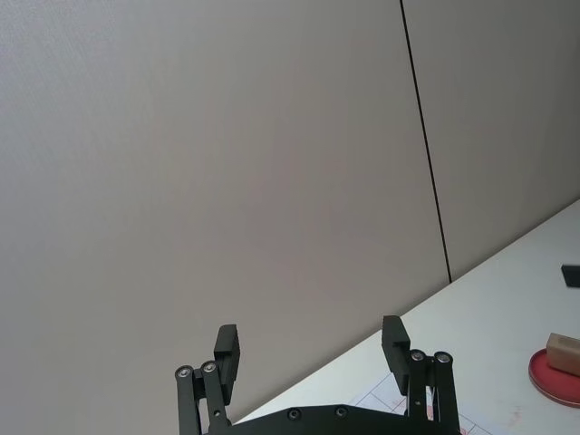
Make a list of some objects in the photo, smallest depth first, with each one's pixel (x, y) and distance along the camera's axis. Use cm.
1. brown wooden block: [563, 352]; 33.3 cm
2. red plate: [564, 388]; 33.6 cm

